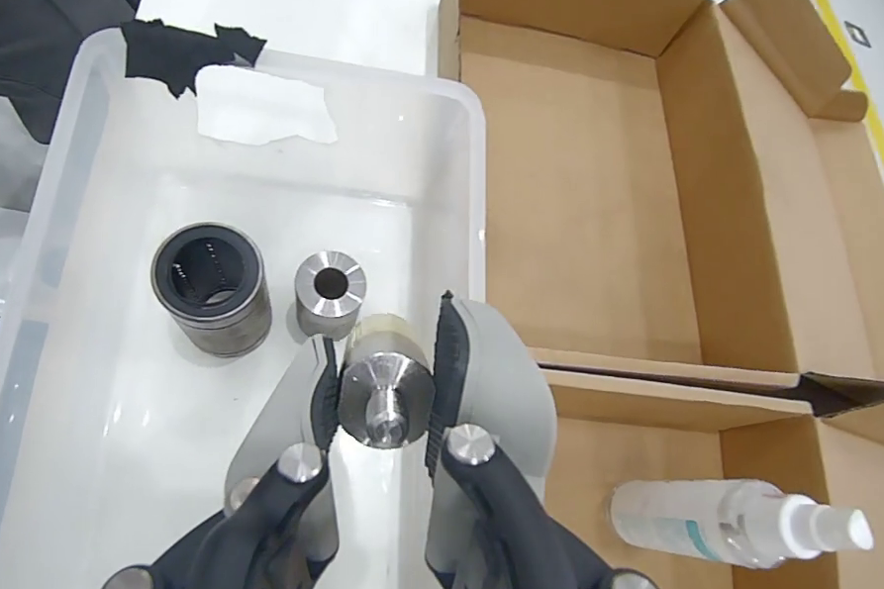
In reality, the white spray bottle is 0.040m wide.
